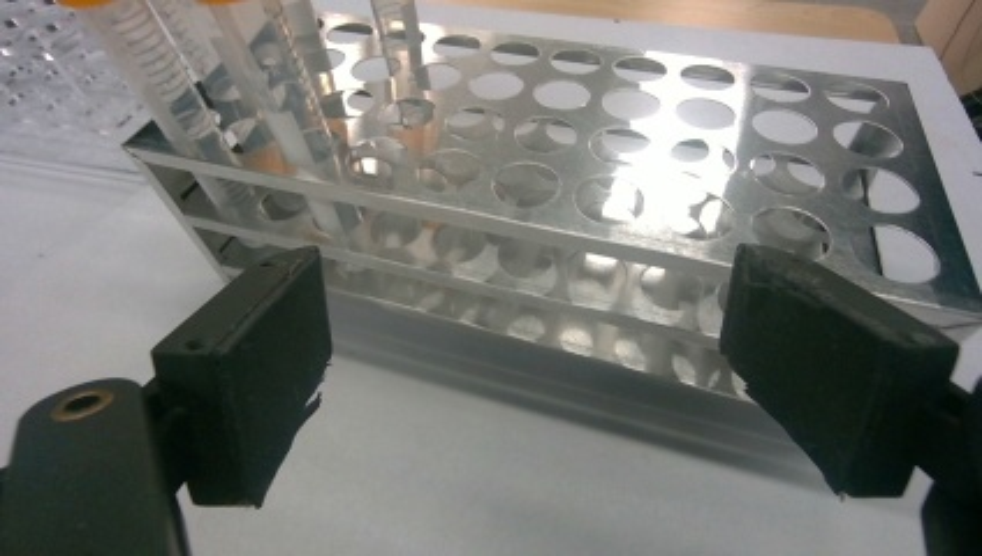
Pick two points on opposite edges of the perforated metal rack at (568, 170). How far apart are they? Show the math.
Physical size ≈ 24.1 cm
Edge pixels: (129, 153), (966, 255)
Size in the image = √((966 - 129)² + (255 - 153)²) = 843 px
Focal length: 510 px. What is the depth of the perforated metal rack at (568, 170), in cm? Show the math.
Depth = focal length × physical size / size in the image = 510 × 24.1 / 843 = 14.6 cm
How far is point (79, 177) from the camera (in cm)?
27.0
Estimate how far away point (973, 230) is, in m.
0.23
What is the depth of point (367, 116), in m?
0.17
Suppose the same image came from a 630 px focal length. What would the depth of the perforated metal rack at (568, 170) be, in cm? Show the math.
Depth = focal length × physical size / size in the image = 630 × 24.1 / 843 = 18.0 cm
